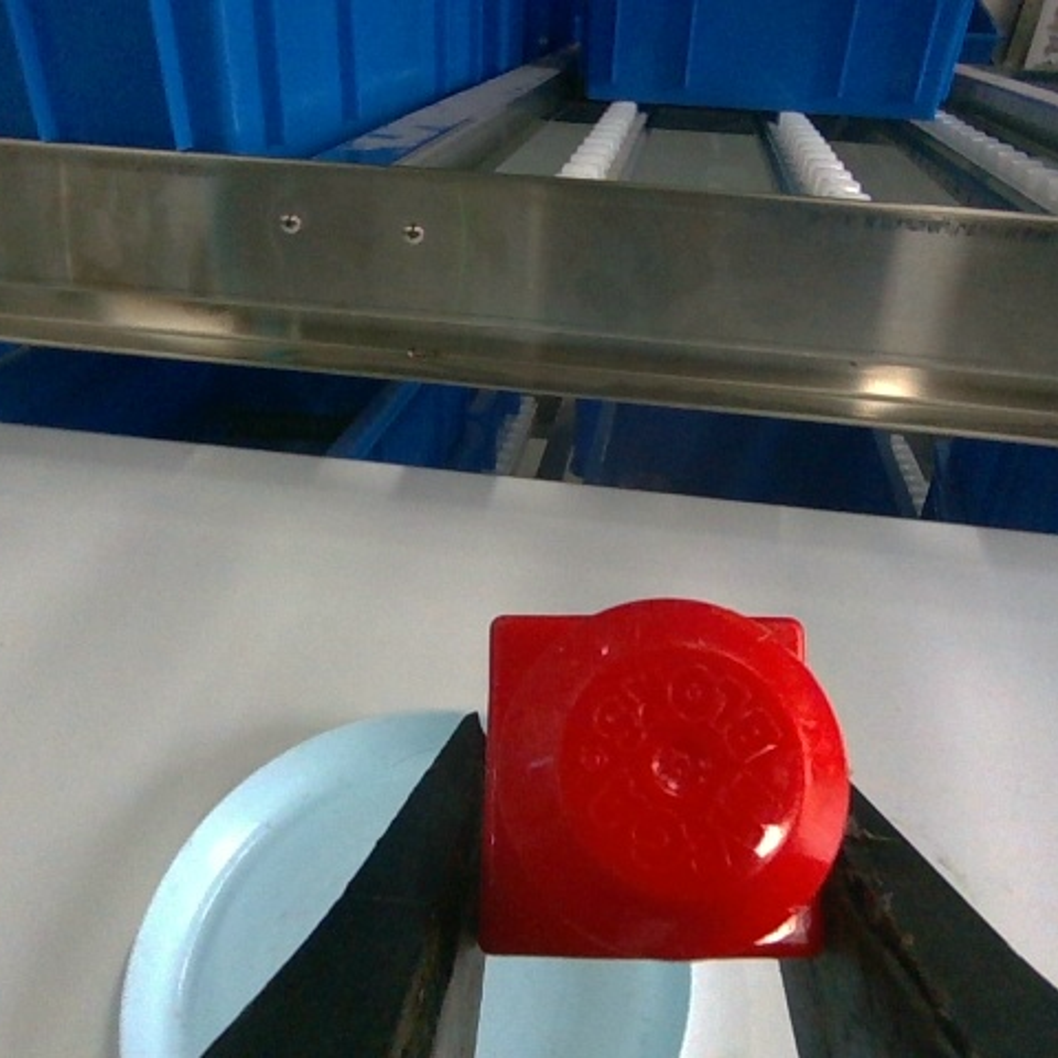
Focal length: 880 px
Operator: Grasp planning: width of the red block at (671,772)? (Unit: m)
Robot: 0.030 m, roughly.
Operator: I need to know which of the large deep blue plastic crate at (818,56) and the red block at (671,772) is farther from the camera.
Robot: The large deep blue plastic crate, it's more distant.
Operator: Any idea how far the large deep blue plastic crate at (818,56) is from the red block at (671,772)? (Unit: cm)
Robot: It's about 86.5 cm.
